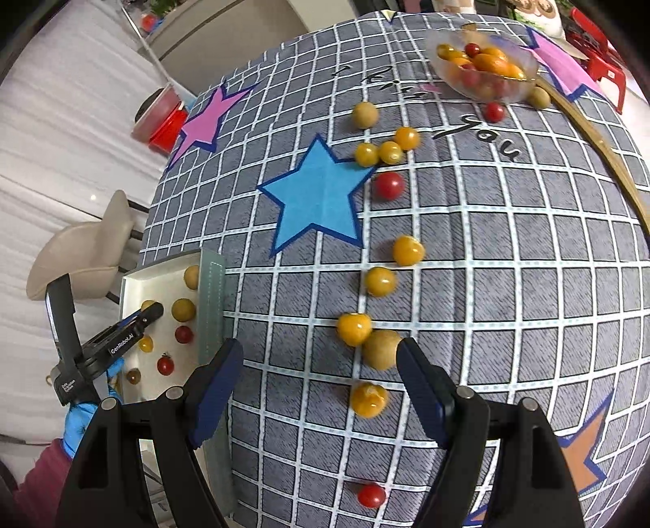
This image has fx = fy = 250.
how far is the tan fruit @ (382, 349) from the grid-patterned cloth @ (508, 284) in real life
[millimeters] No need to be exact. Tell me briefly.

Looks like 101 millimetres.

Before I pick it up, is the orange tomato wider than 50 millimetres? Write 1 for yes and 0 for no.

0

